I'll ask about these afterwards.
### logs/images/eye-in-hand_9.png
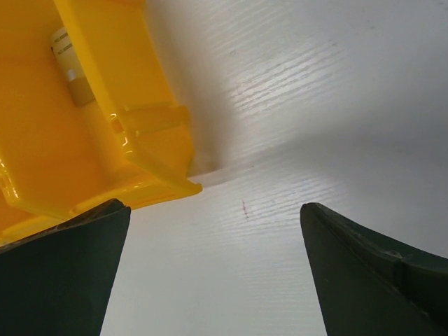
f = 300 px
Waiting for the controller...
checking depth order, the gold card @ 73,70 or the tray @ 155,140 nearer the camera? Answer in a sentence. Of the tray @ 155,140 and the gold card @ 73,70, the one nearer the lens is the tray.
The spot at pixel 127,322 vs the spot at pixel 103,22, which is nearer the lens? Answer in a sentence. Of the two, the spot at pixel 127,322 and the spot at pixel 103,22, the one nearest the camera is the spot at pixel 103,22.
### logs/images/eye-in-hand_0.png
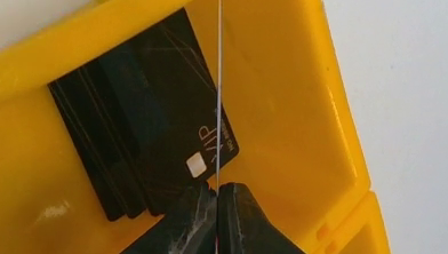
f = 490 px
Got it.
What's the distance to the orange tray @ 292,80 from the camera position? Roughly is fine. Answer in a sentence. Seen from the camera, the orange tray @ 292,80 lies at a depth of 19 centimetres.
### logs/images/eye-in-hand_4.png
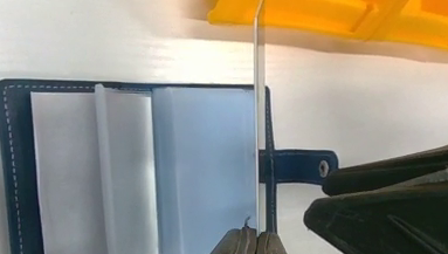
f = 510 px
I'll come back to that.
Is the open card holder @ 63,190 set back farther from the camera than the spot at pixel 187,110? no
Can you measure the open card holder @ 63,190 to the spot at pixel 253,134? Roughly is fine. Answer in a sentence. The straight-line distance between the open card holder @ 63,190 and the spot at pixel 253,134 is 11 centimetres.
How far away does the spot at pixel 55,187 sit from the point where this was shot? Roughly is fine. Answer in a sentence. The spot at pixel 55,187 lies at roughly 23 centimetres from the camera.
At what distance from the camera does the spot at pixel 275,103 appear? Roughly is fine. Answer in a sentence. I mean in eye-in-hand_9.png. The camera sees the spot at pixel 275,103 at a depth of 20 centimetres.
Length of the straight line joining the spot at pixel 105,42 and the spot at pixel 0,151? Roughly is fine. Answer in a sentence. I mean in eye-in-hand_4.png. The Euclidean distance from the spot at pixel 105,42 to the spot at pixel 0,151 measures 7 centimetres.
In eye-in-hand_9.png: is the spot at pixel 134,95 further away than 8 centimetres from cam yes
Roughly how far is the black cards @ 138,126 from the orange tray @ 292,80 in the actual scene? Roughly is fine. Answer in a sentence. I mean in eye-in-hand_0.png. Measured point to point, the black cards @ 138,126 and the orange tray @ 292,80 are 7 centimetres apart.
